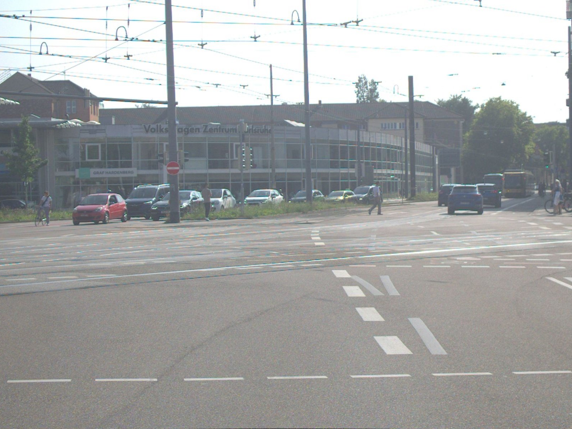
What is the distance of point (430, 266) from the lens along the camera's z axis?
2243 centimetres

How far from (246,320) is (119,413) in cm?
607

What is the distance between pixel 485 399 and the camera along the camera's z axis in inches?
360

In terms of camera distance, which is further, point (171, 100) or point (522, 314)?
point (171, 100)

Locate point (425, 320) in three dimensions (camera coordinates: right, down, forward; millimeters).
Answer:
(1650, 1249, 14502)

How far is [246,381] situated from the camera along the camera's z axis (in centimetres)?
1002

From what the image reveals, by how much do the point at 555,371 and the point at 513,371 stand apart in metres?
0.36

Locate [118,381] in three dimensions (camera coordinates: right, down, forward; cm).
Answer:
(-134, 133, 981)

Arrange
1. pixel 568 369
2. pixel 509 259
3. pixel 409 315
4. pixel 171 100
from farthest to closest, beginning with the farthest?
1. pixel 171 100
2. pixel 509 259
3. pixel 409 315
4. pixel 568 369

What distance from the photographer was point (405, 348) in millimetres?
12160

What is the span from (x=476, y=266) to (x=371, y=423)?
48.0 feet

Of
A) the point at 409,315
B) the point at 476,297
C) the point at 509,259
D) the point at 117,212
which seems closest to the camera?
the point at 409,315

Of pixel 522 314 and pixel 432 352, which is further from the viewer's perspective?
pixel 522 314

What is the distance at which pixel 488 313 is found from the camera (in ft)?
50.2

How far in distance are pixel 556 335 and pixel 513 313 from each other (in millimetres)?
2192

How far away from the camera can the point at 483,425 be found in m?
8.15

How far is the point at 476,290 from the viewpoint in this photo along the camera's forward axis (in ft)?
60.1

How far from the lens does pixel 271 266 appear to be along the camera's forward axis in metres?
22.7

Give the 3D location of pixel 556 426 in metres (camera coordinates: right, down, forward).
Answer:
(1.77, 1.38, 8.01)

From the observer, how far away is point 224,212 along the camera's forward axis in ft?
193

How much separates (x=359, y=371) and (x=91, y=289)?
8.48m

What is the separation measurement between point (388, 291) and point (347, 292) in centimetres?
60
